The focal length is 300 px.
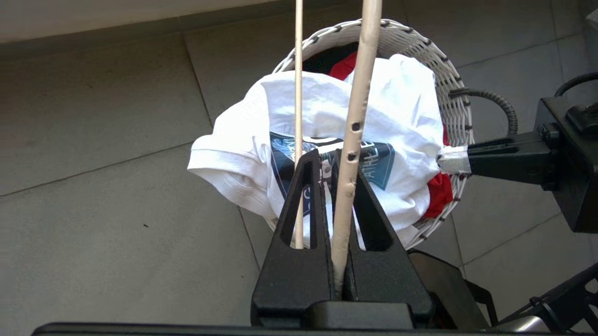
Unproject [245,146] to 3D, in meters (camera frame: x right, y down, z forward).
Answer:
(-0.056, -0.027, 0.321)

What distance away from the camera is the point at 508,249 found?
39.59 inches

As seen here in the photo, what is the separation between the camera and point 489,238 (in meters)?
0.971

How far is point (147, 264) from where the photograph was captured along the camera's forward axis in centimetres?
66.6

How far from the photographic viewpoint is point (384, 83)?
0.390 m

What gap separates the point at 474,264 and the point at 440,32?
2.346 feet

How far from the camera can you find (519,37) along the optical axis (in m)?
0.969

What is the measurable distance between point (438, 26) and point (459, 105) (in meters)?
0.500

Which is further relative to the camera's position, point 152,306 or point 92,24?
point 152,306

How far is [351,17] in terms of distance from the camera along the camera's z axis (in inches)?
30.60

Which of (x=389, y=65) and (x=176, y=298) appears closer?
(x=389, y=65)

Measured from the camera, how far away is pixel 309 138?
0.362 m

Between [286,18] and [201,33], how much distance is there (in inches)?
7.88

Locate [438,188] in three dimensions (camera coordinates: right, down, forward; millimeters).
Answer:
(211, 26, 460)

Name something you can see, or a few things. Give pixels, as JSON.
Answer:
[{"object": "hanger", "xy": [355, 116]}]

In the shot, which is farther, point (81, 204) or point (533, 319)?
point (81, 204)

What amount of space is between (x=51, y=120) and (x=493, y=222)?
120.0cm

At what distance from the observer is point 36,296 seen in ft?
1.988
